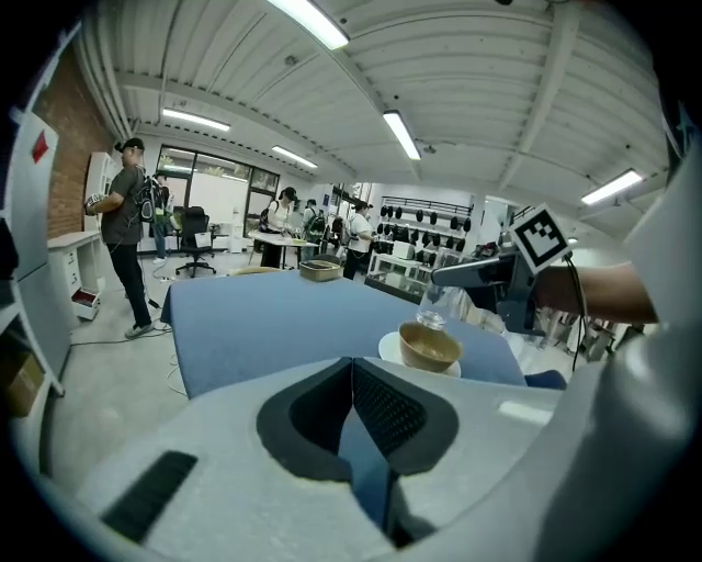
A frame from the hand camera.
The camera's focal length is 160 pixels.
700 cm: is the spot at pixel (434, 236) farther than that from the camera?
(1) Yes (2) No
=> 2
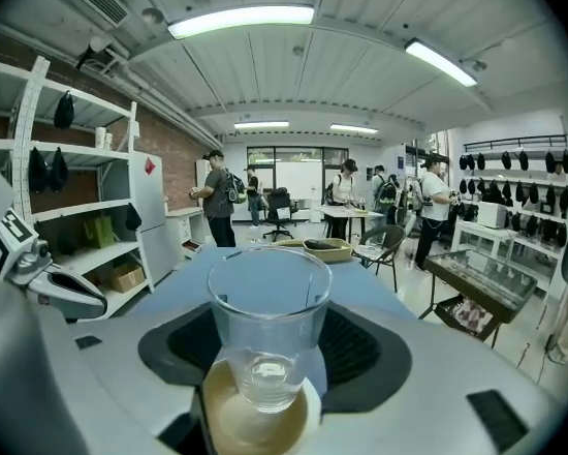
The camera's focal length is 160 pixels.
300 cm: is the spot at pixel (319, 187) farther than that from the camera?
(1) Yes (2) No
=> 1
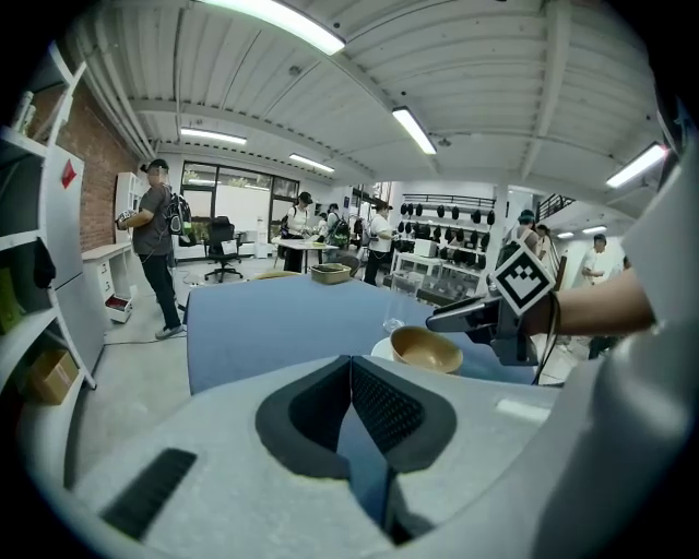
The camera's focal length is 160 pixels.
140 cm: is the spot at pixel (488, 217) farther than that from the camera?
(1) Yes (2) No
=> 1
